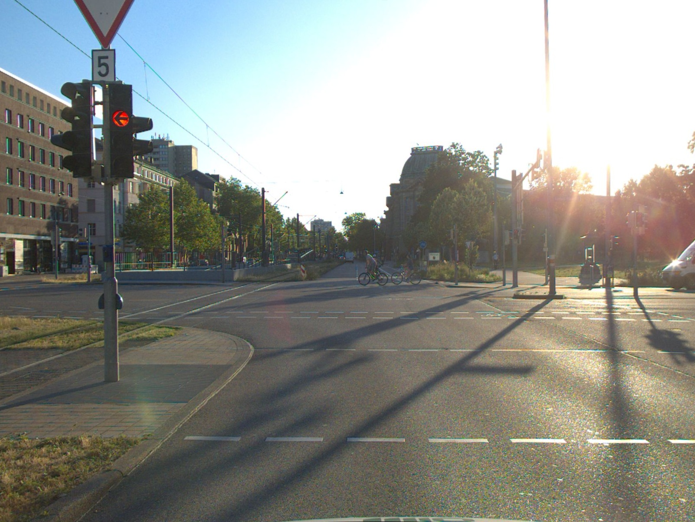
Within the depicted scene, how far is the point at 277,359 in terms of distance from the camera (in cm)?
1071

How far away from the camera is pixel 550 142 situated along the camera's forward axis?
2673 centimetres

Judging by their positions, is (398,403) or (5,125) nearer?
(398,403)

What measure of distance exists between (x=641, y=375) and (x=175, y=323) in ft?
37.1

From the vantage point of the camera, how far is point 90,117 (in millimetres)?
8481

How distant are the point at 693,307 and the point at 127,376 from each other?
18.0 meters

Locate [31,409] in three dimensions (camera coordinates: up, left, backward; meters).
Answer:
(-1.42, 3.16, -7.22)

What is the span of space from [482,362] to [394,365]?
1398mm

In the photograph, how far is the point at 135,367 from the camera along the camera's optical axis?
32.3 feet

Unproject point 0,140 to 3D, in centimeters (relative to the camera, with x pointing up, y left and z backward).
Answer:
(1204, 3634, -7541)

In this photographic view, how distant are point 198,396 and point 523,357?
541 centimetres

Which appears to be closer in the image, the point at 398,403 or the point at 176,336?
the point at 398,403

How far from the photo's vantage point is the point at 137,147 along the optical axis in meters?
8.67

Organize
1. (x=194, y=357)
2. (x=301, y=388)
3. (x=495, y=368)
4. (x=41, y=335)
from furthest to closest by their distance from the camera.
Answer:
(x=41, y=335) > (x=194, y=357) > (x=495, y=368) > (x=301, y=388)

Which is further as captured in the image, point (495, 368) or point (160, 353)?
point (160, 353)

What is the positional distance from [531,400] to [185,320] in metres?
11.9

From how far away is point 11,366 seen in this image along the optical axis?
10.7m

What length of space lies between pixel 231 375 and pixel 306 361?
5.63 feet

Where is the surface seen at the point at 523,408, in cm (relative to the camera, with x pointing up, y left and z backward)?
(-146, -183, -723)

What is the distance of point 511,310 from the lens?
66.9 feet

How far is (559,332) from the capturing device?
1425 centimetres

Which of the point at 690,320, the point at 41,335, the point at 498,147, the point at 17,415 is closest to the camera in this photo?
the point at 17,415

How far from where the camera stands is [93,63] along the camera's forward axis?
846 cm
